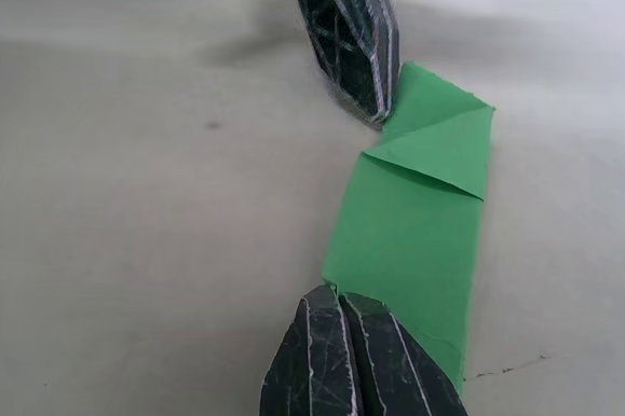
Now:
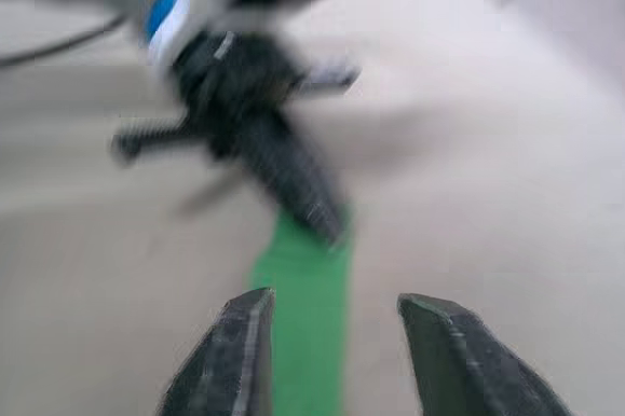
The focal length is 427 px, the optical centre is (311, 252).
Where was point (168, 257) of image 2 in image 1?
[212, 119]
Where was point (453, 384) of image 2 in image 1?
on the gripper
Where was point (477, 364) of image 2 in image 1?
on the gripper
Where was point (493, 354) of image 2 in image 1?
on the gripper
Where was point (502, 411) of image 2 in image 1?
on the gripper
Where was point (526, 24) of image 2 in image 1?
out of view
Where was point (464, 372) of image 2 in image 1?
on the gripper
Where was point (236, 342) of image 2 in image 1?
on the gripper
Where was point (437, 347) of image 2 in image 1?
on the gripper
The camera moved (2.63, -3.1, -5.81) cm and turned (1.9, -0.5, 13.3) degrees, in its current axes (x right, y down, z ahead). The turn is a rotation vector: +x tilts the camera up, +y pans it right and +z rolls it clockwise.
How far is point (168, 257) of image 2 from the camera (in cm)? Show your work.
In image 1: (212, 119)
Lens distortion: small
Corrected for the turn = (212, 119) rotated by (-1.9, 0.5, -13.3) degrees = (191, 160)
Shift in y = 160 - 257 = -97 px
Pixels from centre = 160 - 252 = -92 px
Depth = (focal length · move down - pixels from centre · move ahead) / shift = (427 · (-3.1) - (-92) · (-5.81)) / (-97) = (-1323.7 - 534.52) / (-97) = -1858.22 / (-97) = 19.2 cm
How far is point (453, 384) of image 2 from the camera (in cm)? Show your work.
In image 1: it moves with the camera, so can't triangulate
Depth by eye ≈ 7.0 cm
